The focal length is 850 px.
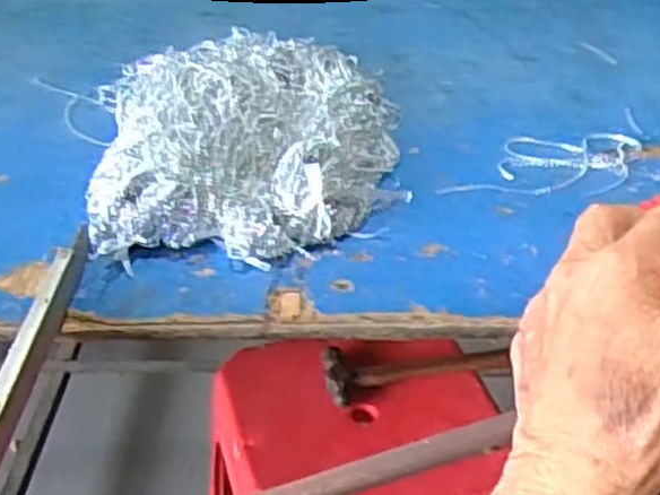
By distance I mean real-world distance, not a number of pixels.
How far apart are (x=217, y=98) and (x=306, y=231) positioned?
0.701 ft

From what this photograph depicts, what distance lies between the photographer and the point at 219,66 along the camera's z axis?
904mm

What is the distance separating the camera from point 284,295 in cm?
64.5

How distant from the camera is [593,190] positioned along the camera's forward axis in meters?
0.77

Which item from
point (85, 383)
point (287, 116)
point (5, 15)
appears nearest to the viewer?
point (287, 116)

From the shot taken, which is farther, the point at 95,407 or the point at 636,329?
the point at 95,407

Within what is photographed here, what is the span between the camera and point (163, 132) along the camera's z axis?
0.76 meters

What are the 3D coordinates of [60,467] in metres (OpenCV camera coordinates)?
(-0.447, 0.365, 1.400)

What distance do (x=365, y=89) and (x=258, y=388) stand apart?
332 millimetres

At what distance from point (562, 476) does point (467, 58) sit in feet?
2.67

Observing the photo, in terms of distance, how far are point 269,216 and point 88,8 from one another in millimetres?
566

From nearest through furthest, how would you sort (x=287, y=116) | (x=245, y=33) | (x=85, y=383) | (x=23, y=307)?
(x=23, y=307), (x=287, y=116), (x=245, y=33), (x=85, y=383)

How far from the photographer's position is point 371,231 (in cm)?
71.2

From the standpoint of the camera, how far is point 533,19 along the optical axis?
110.9 centimetres

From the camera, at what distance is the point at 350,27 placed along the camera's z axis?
1092 millimetres

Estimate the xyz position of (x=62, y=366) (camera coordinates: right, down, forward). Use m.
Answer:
(-0.459, 0.205, 1.449)

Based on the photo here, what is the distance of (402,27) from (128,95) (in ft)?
1.22

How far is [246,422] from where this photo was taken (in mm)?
857

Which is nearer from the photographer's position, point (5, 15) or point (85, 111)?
point (85, 111)

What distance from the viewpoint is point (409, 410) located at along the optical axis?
896 mm

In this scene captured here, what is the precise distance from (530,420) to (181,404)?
1292mm

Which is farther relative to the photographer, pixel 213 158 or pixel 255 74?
pixel 255 74

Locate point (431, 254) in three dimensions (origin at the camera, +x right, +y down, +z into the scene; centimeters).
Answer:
(8.2, 0.6, 68.9)
